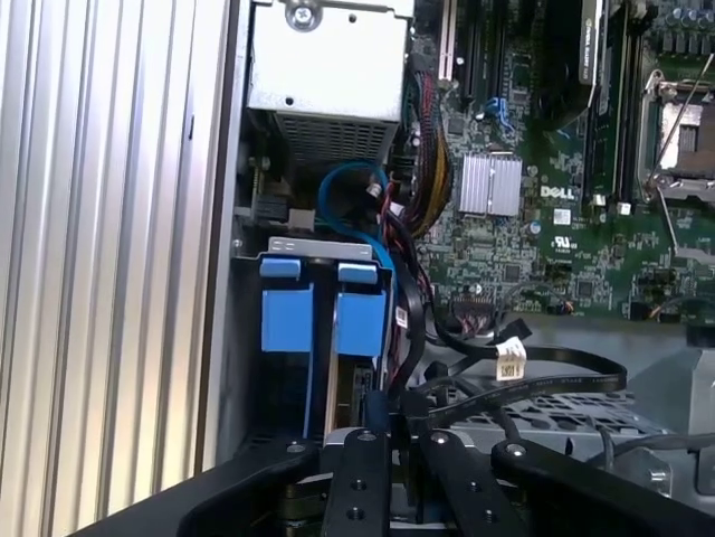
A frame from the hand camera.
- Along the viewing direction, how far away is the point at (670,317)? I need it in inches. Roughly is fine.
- approximately 13 in
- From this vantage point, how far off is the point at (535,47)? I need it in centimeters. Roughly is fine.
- approximately 33 cm
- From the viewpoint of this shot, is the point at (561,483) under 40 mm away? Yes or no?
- no
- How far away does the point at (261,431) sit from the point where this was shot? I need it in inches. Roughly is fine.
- approximately 11 in
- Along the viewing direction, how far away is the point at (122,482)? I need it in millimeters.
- approximately 333 mm
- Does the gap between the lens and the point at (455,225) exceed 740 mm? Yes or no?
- no
